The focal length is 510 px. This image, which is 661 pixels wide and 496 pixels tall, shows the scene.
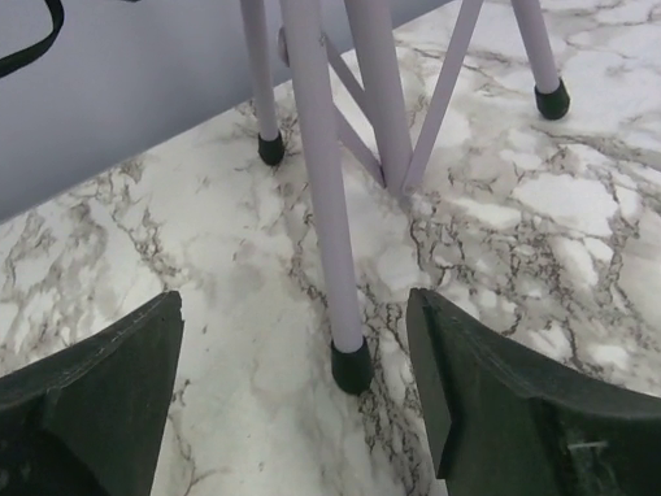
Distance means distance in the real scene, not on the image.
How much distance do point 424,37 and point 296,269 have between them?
0.883ft

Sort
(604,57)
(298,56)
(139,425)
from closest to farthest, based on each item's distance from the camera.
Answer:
(139,425), (298,56), (604,57)

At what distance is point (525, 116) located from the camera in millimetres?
347

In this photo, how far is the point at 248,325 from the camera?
0.287m

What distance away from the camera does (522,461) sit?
74 millimetres

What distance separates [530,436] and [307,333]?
20.8 centimetres

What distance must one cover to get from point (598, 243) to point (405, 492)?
15.9 cm

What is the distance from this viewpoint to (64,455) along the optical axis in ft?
0.266

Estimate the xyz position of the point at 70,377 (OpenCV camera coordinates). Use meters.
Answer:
(-0.045, 0.022, 0.086)

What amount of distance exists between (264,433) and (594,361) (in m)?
0.153

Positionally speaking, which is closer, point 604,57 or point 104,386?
point 104,386

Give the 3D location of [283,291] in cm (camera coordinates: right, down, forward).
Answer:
(-2.7, 2.5, 29.7)

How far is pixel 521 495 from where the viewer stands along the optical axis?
0.075 m

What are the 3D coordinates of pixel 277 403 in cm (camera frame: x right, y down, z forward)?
(-2.6, 7.6, 25.1)

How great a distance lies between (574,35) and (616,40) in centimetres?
3.1

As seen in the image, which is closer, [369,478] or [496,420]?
[496,420]

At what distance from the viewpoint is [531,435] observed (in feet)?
0.231

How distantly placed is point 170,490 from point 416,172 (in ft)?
0.626

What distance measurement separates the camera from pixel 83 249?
1.216ft

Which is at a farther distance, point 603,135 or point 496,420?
point 603,135

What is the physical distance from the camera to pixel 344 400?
24.3 centimetres

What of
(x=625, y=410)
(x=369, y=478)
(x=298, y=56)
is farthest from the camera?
(x=369, y=478)

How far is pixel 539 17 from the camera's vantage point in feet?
0.859
